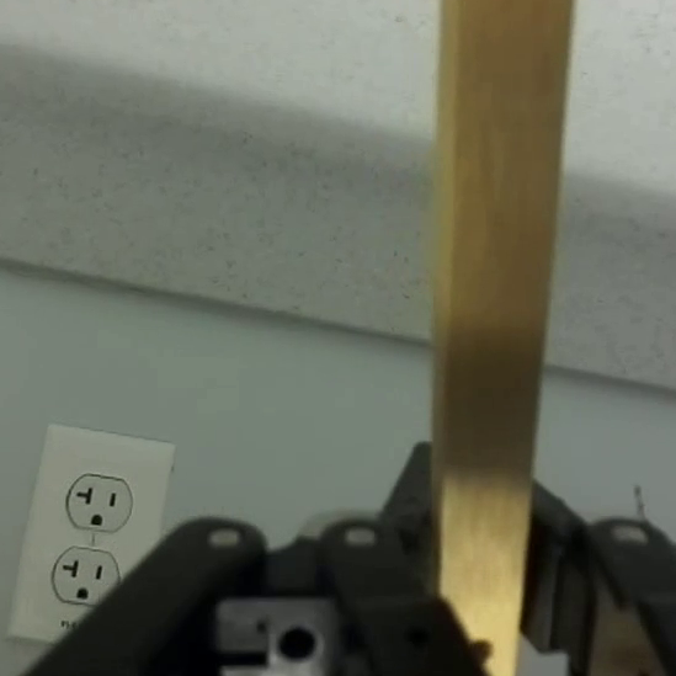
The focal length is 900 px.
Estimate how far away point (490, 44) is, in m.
0.113
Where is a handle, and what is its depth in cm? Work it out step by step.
Location: (496, 218)
Edges: (432, 308), (548, 317)
Span in the image = sqrt((548 - 432)^2 + (317 - 308)^2) = 116 px
Real span ≈ 1.6 cm
Distance = focal length * real span / span in the image = 900 * 1.6 / 116 = 12.4 cm
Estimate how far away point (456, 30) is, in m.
0.113
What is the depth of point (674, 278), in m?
0.539
